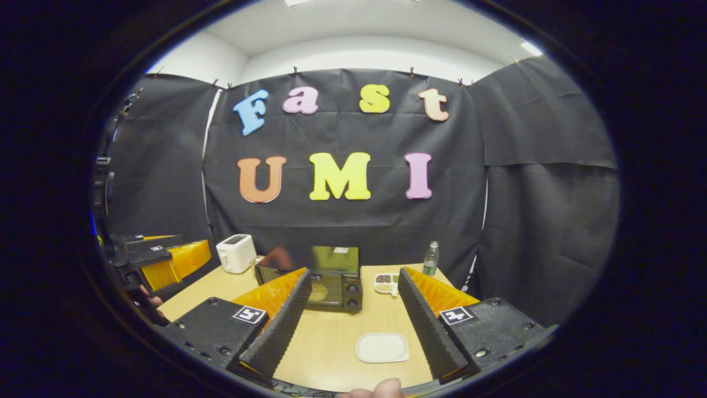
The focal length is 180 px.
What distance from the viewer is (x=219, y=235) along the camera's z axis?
3.060 ft

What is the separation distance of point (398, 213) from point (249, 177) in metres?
0.943

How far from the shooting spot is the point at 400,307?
526 millimetres

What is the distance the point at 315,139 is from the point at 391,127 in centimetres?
48.5

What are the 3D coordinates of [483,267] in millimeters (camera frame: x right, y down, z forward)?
(840, 477, 858)

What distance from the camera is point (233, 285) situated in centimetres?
58.3

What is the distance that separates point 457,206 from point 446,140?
0.485m

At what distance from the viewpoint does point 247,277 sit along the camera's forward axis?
0.671 m

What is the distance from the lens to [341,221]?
1035 millimetres

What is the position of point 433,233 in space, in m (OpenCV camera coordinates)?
(0.487, 0.211, 1.006)

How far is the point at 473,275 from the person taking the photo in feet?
3.188

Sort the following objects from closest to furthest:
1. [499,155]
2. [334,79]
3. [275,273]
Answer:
1. [275,273]
2. [499,155]
3. [334,79]

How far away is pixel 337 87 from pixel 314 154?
564mm

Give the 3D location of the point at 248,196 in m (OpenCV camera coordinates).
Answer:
(-0.652, -0.048, 0.953)

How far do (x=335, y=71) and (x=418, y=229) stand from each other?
52.81 inches

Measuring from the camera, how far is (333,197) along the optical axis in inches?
41.11

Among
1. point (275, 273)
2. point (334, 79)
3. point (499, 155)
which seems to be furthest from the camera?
point (334, 79)

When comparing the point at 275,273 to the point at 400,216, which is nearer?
the point at 275,273

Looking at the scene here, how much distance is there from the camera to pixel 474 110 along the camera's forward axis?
0.921 meters

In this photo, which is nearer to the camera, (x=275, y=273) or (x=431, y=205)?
(x=275, y=273)

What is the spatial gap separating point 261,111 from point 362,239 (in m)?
1.123

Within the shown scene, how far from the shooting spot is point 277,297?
0.094m
